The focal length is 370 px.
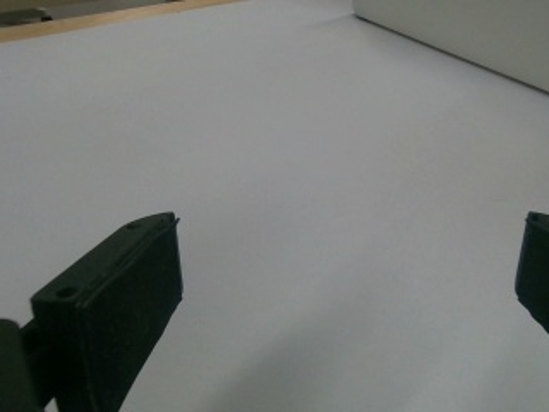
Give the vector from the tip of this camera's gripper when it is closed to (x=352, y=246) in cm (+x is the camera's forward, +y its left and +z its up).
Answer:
(7.3, -2.0, -1.3)

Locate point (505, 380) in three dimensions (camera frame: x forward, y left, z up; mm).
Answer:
(138, -91, -69)

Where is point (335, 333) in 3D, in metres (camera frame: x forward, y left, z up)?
(0.152, -0.025, -0.053)

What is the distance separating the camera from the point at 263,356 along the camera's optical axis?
0.145 metres

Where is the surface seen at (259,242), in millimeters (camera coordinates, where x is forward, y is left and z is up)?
(186, 7, -18)

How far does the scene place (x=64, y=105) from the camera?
268 mm

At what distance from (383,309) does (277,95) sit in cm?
19.2

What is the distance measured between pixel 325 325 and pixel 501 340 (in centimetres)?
7.6

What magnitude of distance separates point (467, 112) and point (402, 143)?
0.082m

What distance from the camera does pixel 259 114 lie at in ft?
0.888

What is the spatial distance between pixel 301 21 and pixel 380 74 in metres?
0.140

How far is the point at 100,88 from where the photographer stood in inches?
11.30

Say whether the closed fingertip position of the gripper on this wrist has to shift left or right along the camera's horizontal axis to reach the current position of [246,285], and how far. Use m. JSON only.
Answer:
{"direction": "left", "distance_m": 0.032}

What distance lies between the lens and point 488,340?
0.150 meters

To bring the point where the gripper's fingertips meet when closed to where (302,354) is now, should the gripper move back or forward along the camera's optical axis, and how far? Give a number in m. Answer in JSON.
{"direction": "forward", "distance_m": 0.033}

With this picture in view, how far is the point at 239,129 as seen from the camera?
255mm

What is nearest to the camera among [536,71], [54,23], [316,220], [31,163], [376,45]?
[316,220]

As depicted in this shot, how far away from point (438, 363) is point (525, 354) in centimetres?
3.9

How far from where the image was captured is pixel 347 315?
0.158m

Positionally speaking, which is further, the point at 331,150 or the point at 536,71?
the point at 536,71

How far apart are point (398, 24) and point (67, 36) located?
1.065ft

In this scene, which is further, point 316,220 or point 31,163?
point 31,163

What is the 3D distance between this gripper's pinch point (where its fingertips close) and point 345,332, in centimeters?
6.1

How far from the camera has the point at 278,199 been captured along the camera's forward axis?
20.7 cm

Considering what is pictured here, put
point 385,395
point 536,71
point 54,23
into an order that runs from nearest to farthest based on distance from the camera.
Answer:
point 385,395 → point 536,71 → point 54,23

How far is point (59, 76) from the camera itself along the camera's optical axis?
0.979 feet

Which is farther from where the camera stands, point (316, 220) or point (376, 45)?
point (376, 45)
